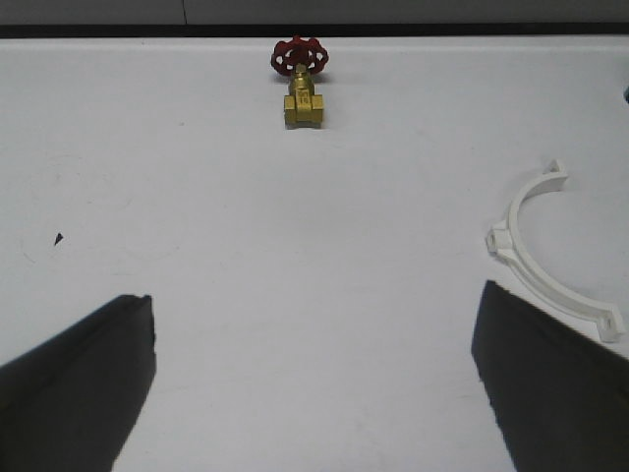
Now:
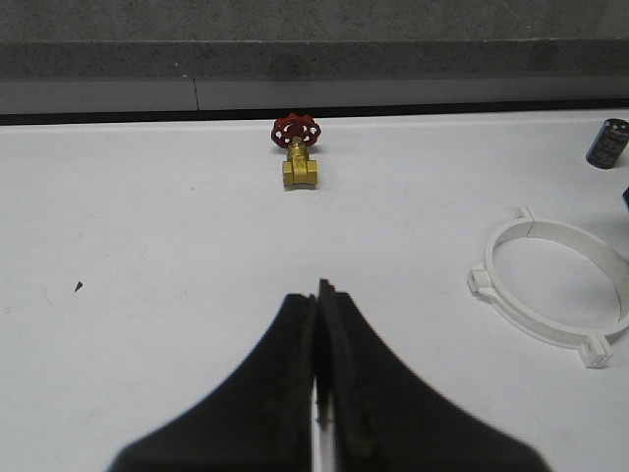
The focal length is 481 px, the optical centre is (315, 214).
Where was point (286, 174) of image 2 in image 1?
[288, 111]
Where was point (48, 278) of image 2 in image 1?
[24, 228]
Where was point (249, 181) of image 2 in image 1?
[246, 115]
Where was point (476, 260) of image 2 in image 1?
[498, 217]
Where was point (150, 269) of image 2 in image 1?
[137, 220]
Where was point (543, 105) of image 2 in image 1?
[583, 29]
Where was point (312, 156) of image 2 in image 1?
[317, 88]
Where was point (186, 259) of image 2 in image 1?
[176, 208]
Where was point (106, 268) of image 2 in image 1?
[88, 218]
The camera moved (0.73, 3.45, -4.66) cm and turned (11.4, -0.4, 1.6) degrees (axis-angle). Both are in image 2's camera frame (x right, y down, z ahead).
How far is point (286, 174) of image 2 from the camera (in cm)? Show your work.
In image 1: (288, 111)
Lens distortion: small
With the camera's turn undone = (288, 111) rotated by (-11.4, 0.4, -1.6) degrees = (290, 209)
Shift in y = 209 − 174 = 35 px
Pixels from centre = 209 − 214 = -5 px
Depth = (focal length × move down − pixels from centre × move ahead) / shift = (481 × 3.45 − (-5) × (-4.66)) / 35 = (1659.45 − 23.3) / 35 = 1636.15 / 35 = 46.7 cm
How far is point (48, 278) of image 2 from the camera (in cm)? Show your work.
In image 1: (24, 228)
Lens distortion: small
With the camera's turn undone = (24, 228) rotated by (-11.4, 0.4, -1.6) degrees = (22, 334)
Shift in y = 334 − 278 = 56 px
Pixels from centre = 334 − 214 = 120 px
Depth = (focal length × move down − pixels from centre × move ahead) / shift = (481 × 3.45 − 120 × (-4.66)) / 56 = (1659.45 − (-559.2)) / 56 = 2218.65 / 56 = 39.6 cm
